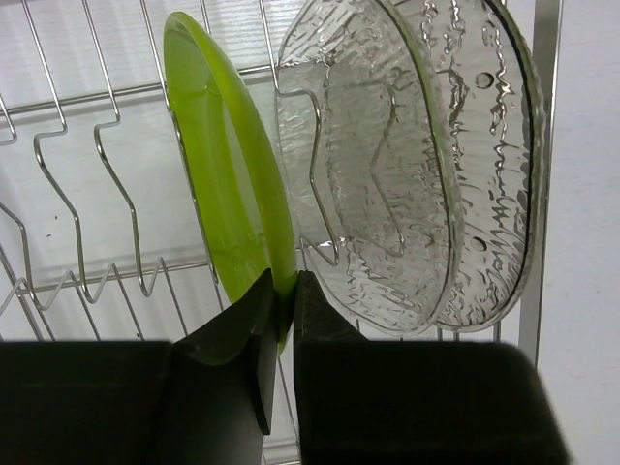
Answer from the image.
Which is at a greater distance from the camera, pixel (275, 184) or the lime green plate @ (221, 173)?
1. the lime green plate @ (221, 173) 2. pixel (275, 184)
1

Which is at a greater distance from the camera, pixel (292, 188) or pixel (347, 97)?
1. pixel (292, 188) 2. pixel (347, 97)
1

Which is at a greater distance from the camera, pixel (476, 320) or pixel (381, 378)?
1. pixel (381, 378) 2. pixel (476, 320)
2

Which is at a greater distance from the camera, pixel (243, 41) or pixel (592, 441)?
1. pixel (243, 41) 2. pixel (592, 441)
2

